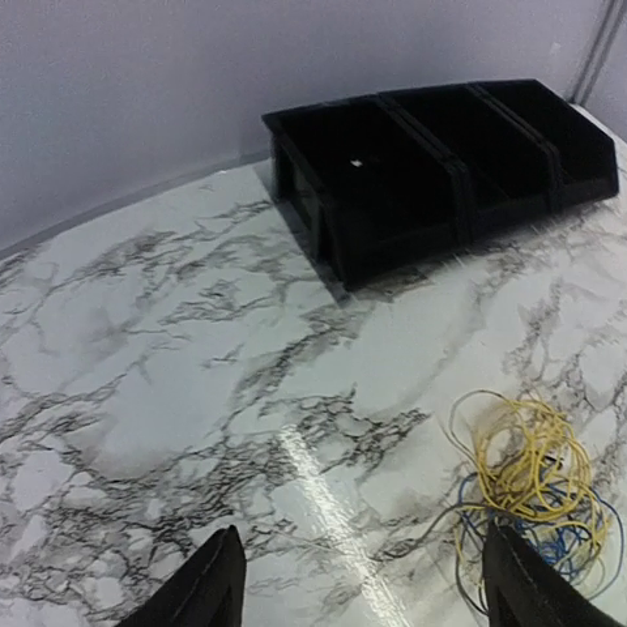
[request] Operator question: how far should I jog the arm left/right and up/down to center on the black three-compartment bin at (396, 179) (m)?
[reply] right 0.034, up 0.040
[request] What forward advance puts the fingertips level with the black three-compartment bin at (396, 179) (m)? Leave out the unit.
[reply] 0.383
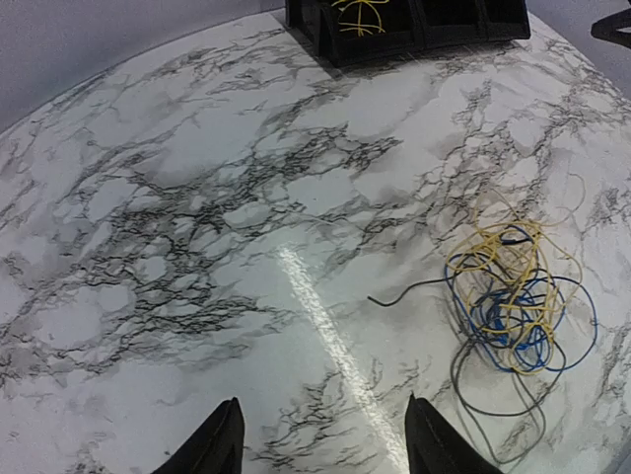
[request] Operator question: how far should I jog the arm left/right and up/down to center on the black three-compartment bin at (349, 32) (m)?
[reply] right 0.029, up 0.169
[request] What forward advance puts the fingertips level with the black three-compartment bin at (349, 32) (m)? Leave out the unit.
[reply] 0.331
